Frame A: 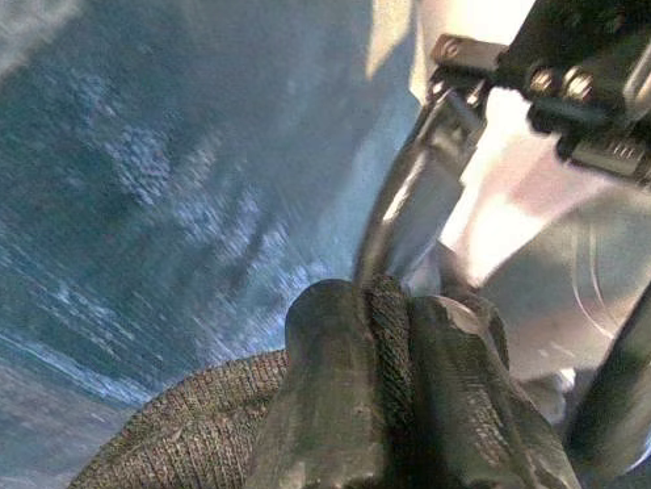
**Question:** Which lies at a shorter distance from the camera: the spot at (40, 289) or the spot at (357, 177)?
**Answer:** The spot at (40, 289).

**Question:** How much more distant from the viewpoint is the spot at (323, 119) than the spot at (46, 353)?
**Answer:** Around 10.2 centimeters.

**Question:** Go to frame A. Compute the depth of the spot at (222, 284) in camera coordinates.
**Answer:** Around 24.3 centimeters.

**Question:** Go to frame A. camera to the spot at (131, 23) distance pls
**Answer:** Around 15.2 centimeters.

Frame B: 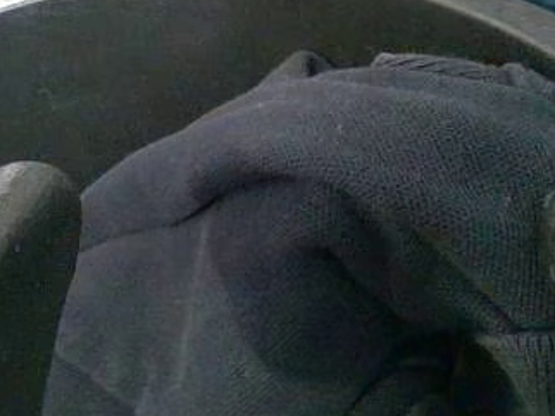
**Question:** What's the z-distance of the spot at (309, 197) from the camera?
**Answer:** Around 12.2 centimeters.

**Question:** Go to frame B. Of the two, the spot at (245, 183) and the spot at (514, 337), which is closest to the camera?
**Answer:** The spot at (514, 337).

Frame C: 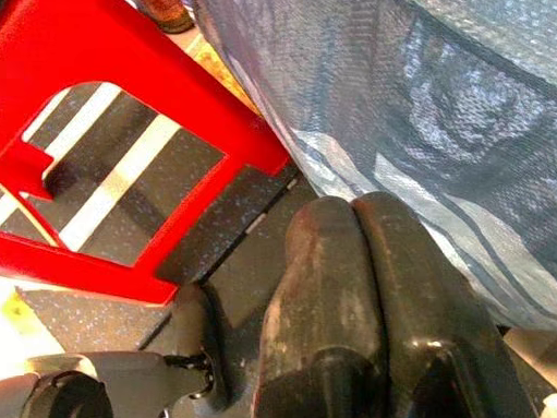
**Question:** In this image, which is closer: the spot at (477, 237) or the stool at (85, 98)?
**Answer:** The spot at (477, 237).

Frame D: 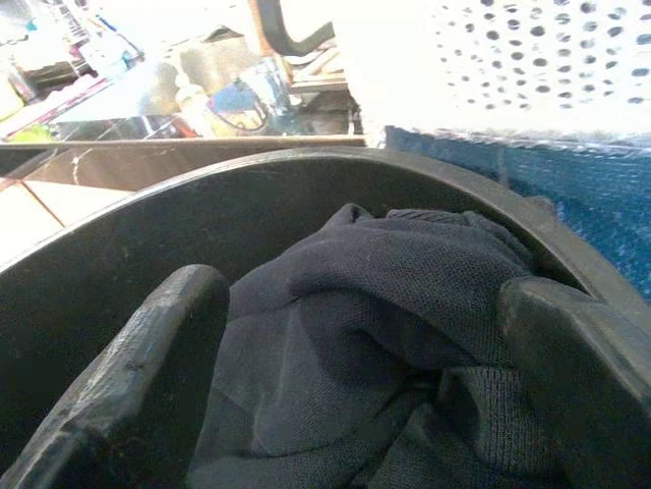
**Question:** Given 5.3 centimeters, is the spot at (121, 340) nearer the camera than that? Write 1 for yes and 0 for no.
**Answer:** 0

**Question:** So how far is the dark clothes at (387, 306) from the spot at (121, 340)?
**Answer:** Around 7.0 centimeters.

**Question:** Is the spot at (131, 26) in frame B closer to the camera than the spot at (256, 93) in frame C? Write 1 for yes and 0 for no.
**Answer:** 1

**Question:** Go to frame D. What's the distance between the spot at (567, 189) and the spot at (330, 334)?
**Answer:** Around 14.2 centimeters.

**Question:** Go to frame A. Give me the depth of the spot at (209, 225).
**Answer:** Around 22.3 centimeters.

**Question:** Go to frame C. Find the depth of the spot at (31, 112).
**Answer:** Around 36.9 centimeters.

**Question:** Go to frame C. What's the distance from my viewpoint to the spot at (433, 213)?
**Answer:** Around 29.4 centimeters.

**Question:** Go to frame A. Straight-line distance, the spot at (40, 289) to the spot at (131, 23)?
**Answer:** Around 8.3 centimeters.

